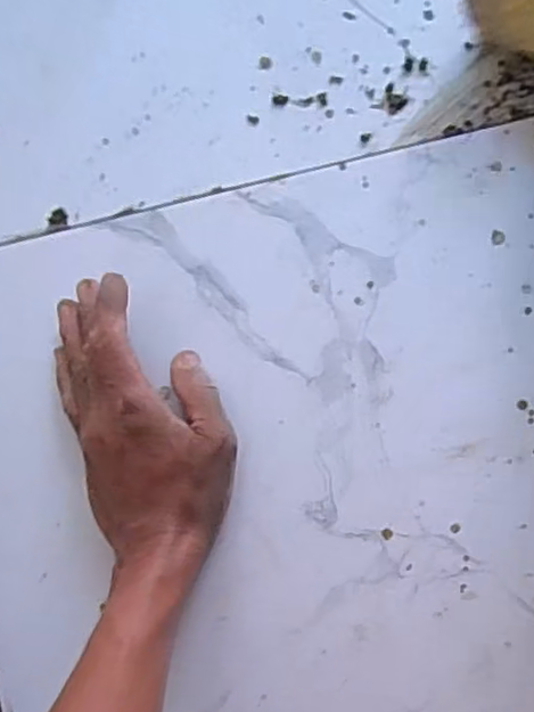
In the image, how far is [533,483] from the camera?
0.372 m

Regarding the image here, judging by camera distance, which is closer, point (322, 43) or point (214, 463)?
point (214, 463)

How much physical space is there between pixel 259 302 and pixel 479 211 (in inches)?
5.37

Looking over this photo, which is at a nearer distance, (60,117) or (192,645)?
(192,645)

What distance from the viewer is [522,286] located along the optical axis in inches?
15.06

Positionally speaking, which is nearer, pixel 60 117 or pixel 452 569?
pixel 452 569

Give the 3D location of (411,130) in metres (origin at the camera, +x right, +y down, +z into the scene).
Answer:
(0.084, -0.127, 0.406)

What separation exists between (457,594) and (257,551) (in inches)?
4.66

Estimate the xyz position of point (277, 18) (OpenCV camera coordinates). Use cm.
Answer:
(0.9, -19.1, 42.9)

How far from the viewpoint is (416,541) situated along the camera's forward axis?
1.253 feet

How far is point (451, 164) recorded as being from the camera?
15.64 inches

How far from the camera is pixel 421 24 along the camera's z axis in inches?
16.14

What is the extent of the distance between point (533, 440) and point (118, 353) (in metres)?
0.230

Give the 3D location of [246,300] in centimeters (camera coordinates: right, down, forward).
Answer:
(-1.0, -3.1, 41.5)

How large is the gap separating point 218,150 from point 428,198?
4.98 inches

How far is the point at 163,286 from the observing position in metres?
0.420

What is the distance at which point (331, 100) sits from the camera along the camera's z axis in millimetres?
417

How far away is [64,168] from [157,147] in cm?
5.7

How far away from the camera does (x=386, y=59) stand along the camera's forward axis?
41.2cm

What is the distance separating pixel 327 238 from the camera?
16.12 inches

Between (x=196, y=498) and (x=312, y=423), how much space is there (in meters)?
0.079
